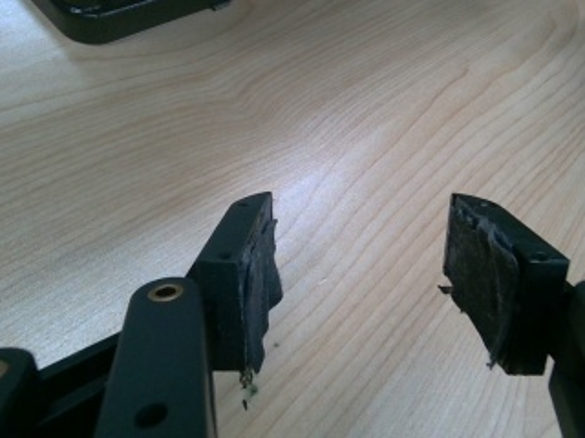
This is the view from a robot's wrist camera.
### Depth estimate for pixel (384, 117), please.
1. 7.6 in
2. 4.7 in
1. 7.6 in

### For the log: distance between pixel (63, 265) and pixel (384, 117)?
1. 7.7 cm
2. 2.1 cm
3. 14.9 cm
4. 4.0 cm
3. 14.9 cm

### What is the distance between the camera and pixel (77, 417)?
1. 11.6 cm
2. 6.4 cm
2. 6.4 cm

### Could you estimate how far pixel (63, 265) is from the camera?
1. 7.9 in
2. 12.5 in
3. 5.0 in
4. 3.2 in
3. 5.0 in

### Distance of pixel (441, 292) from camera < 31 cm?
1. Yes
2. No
1. Yes

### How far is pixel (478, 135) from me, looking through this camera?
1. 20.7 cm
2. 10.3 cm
1. 20.7 cm

